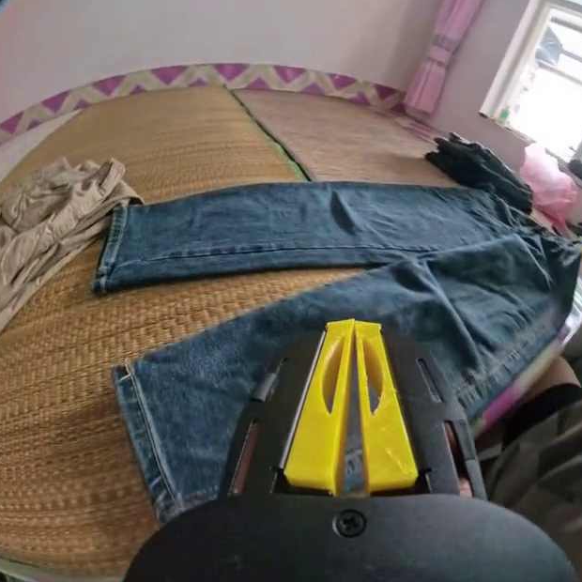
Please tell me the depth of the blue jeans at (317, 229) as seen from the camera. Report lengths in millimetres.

495

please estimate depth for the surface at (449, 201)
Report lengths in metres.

0.725

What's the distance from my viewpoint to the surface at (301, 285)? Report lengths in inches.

15.5

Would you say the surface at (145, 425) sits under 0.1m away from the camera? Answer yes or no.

No

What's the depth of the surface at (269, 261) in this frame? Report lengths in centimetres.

40.9

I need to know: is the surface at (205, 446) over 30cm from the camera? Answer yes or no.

No

